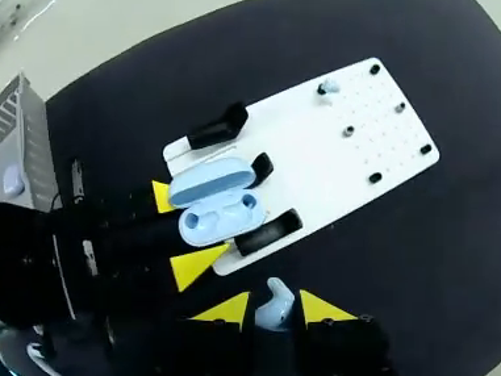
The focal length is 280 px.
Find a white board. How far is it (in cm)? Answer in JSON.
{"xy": [324, 167], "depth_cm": 29.6}
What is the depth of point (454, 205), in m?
0.298
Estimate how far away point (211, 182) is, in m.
0.138
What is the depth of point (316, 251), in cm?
28.4
